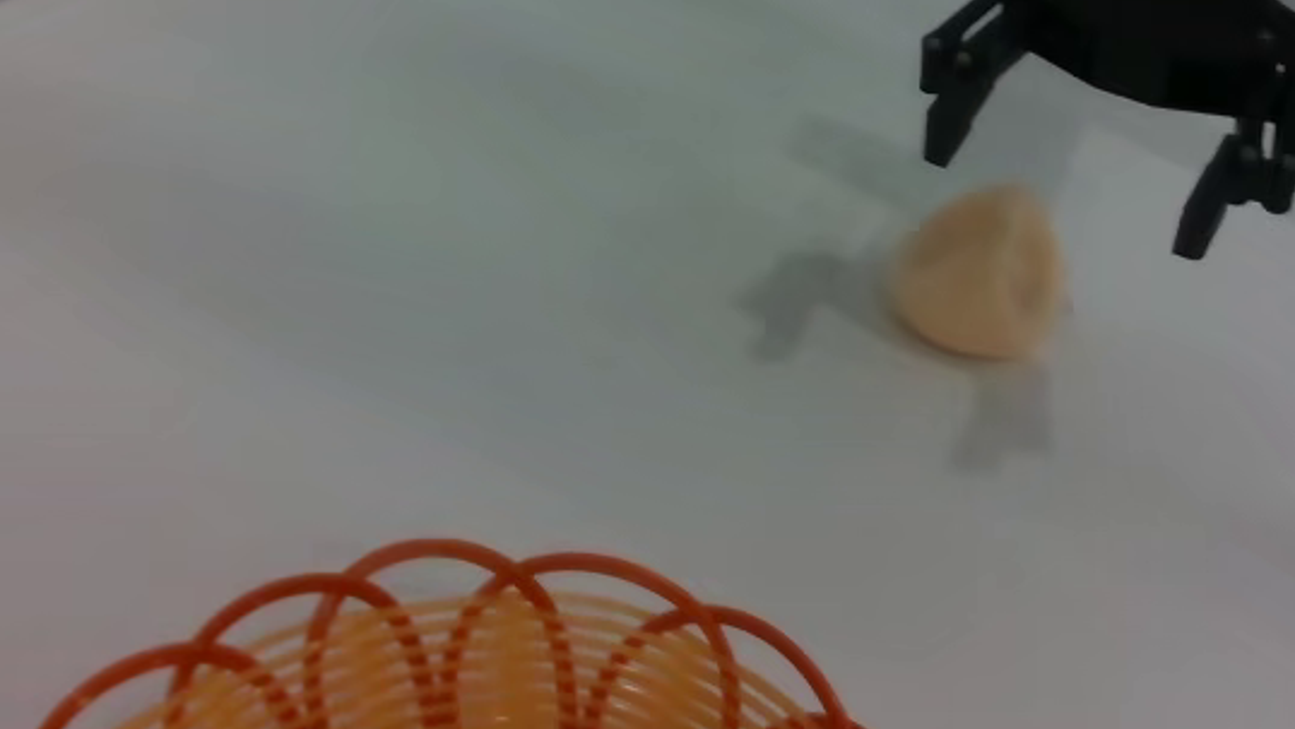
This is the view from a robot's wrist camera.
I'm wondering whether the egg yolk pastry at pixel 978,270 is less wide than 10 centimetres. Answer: yes
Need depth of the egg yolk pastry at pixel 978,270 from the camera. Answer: Around 44.4 centimetres.
